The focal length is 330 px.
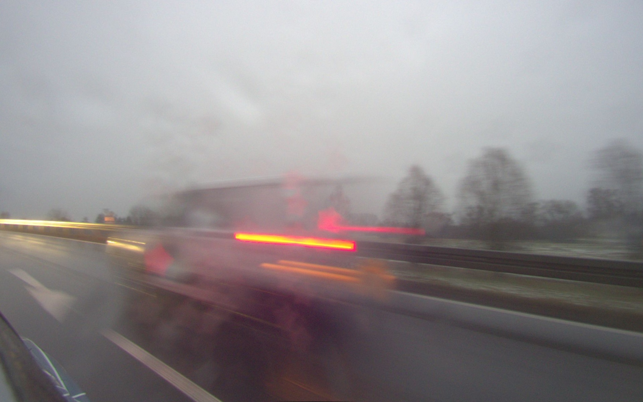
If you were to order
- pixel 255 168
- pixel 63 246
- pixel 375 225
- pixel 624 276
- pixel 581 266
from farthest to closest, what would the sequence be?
pixel 63 246 > pixel 581 266 > pixel 624 276 > pixel 255 168 > pixel 375 225

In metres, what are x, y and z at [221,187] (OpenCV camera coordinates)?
(-1.18, -0.16, 4.18)

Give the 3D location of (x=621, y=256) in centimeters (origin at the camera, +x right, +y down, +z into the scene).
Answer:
(366, 66, 401)

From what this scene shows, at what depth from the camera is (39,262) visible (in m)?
9.30

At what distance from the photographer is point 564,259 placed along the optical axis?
4.39 m

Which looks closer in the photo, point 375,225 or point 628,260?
point 375,225

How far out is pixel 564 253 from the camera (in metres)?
4.39

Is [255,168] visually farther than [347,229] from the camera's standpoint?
Yes

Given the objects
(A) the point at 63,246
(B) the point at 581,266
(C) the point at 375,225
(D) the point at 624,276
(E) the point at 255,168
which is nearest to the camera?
(C) the point at 375,225

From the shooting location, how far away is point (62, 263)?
889 centimetres

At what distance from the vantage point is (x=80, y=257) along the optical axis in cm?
992

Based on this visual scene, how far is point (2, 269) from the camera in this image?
8344 millimetres

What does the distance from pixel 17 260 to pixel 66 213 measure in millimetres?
42590

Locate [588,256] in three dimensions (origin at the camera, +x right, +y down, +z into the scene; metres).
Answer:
(3.45, 0.70, 4.23)

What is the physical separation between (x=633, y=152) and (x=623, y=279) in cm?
2885

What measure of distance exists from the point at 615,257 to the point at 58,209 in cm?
5473

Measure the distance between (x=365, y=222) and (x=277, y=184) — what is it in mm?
1187

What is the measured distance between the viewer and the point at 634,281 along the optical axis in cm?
397

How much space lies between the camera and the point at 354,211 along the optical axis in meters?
2.80

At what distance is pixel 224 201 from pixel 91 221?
43.1 ft

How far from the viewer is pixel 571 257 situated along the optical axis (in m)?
4.35

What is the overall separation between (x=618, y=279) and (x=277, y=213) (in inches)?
164
